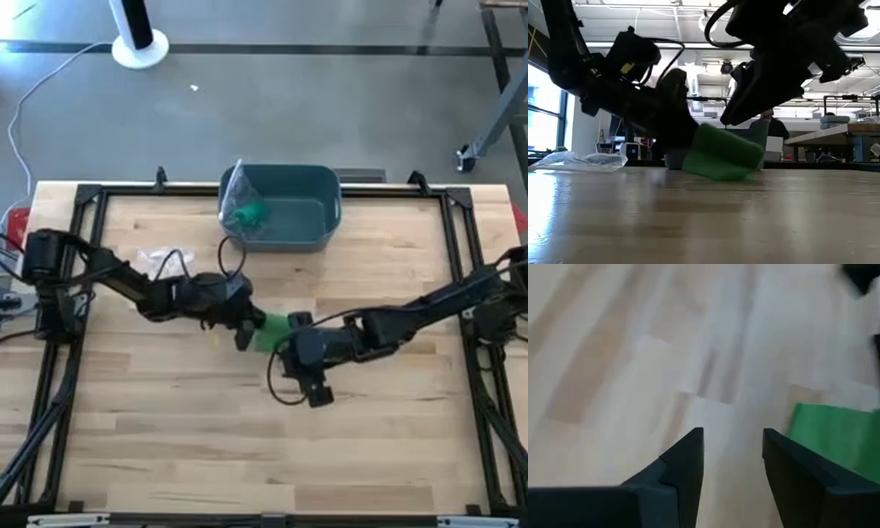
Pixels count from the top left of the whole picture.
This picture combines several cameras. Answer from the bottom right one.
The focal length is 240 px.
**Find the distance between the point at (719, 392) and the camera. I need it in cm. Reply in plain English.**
Depth: 19.3cm.

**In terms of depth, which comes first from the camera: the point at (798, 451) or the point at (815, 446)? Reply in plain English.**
That would be the point at (798, 451).

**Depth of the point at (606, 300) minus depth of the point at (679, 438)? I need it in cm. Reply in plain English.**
3.8cm farther.

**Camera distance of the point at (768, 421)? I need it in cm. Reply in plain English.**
The point at (768, 421) sits about 18.8cm away.

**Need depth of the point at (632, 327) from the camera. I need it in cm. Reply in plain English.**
Its depth is about 20.7cm.

